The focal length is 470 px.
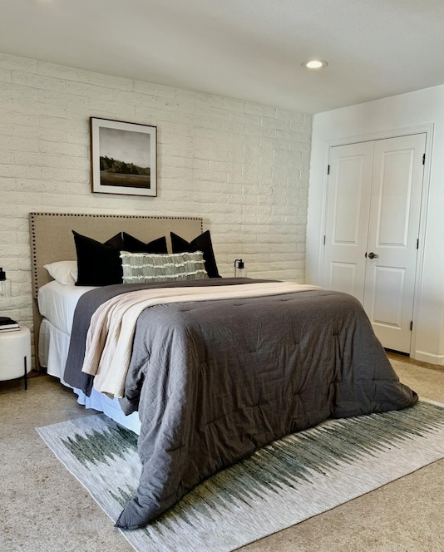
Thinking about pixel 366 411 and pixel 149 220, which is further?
pixel 149 220

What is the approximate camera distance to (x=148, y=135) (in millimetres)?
4101

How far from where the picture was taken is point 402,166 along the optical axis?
4.32 meters

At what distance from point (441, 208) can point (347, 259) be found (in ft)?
3.69

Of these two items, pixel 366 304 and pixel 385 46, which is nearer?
pixel 385 46

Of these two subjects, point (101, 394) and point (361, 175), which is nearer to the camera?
point (101, 394)

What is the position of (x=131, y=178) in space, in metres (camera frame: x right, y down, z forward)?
(-0.78, -0.85, 4.05)

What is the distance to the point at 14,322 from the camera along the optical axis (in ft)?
10.7

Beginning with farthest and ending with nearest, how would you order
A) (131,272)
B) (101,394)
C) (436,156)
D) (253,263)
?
(253,263) > (436,156) > (131,272) > (101,394)

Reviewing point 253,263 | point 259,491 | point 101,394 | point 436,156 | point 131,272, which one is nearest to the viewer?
point 259,491

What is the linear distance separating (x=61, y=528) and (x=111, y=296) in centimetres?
127

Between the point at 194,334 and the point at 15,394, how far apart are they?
1737 mm

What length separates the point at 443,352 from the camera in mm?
4123

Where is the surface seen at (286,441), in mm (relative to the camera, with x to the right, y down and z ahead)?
(341, 879, 2506)

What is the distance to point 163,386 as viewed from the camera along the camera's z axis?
205cm

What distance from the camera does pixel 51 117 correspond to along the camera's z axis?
11.9 feet

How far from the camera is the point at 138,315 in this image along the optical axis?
2.33 m

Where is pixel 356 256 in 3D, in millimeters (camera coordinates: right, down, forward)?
(1365, -199, 4792)

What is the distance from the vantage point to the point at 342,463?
2.30 m

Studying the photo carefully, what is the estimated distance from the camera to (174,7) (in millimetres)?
2602

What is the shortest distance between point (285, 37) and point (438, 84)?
1.70 m

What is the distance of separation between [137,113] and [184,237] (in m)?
1.16

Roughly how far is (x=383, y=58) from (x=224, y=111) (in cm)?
165
